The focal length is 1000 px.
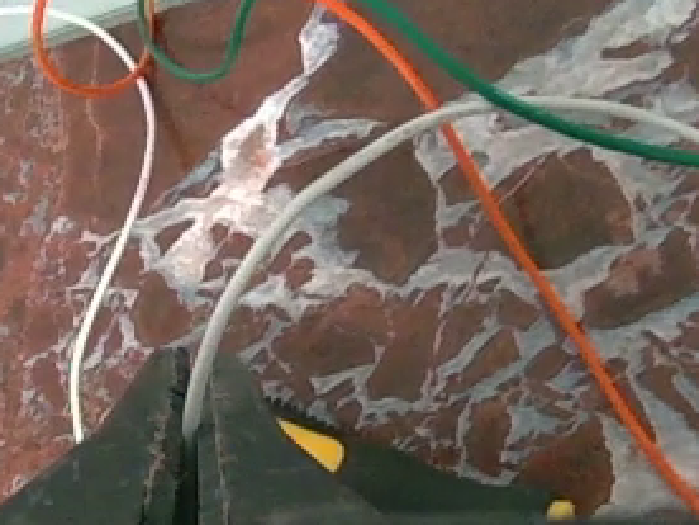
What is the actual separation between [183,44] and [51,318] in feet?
0.230

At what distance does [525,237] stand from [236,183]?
0.063 meters

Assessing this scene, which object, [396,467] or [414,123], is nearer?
[396,467]

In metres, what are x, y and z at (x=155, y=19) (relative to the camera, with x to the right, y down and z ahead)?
(-0.046, -0.058, 0.232)

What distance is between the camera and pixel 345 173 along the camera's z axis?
0.639 ft

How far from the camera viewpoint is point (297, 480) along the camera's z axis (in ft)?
0.302

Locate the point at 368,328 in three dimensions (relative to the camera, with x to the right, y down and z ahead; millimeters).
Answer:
(3, 12, 185)

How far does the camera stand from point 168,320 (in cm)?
20.7

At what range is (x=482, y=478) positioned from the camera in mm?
168

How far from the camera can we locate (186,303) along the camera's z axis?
0.206m

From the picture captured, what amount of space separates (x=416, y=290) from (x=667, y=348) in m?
0.043

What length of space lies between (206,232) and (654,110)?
0.090 metres

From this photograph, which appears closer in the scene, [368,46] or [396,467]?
[396,467]

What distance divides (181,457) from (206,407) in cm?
1.6

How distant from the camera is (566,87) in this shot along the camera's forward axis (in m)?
0.180

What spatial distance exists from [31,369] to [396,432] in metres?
0.092

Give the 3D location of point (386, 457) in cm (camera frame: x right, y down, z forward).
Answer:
(0.5, 3.1, 16.2)

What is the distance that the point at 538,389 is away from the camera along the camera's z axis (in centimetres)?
16.8

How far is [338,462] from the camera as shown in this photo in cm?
16.1

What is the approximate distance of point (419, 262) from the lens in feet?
0.604
